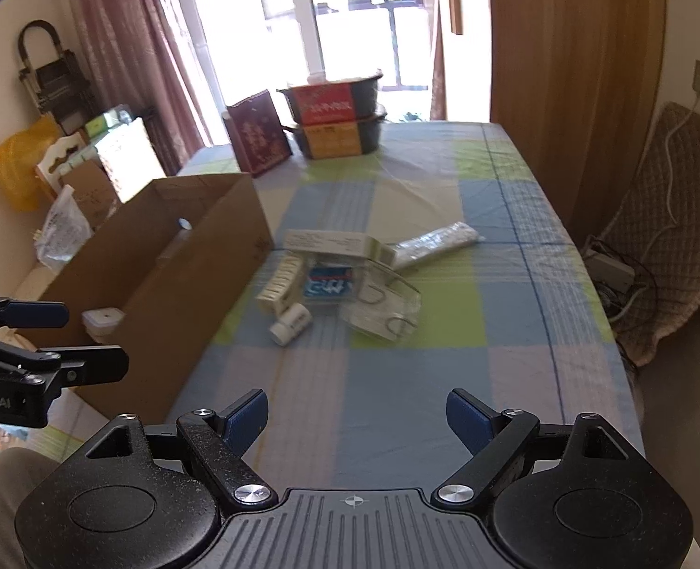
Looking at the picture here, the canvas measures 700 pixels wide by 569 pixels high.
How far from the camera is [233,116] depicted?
1.885 feet

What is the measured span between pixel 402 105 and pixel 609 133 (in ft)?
8.052

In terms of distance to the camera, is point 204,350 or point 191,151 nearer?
point 204,350

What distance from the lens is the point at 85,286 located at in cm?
39.5

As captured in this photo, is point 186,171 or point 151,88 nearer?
point 186,171

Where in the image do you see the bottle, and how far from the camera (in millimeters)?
(292, 323), 376 millimeters

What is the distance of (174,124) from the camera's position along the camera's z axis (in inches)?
57.29

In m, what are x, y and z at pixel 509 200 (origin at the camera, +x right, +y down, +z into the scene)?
(0.260, -0.141, 0.515)

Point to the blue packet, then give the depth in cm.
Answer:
(329,282), 40.0 cm

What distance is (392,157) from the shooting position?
0.655 meters

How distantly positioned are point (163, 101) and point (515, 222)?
1684mm

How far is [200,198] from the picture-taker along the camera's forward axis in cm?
47.9

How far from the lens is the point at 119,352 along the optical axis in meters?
0.147

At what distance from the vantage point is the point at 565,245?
0.432m

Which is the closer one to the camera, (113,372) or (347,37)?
(113,372)

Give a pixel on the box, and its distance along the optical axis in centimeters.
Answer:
(188,286), 34.8 centimeters

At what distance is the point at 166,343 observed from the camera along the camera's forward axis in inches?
12.82

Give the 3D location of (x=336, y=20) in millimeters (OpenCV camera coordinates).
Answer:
(-119, -2339, 2414)

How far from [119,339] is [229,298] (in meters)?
0.174

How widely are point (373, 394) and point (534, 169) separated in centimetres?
80.0
